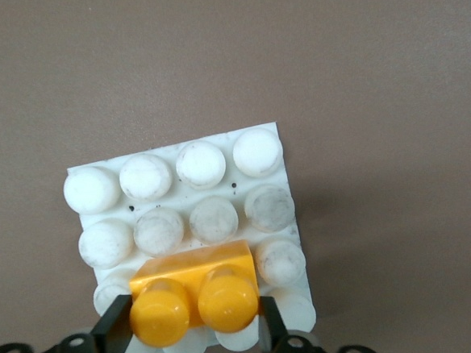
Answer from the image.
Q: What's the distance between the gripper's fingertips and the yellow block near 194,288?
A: ~1.9 centimeters
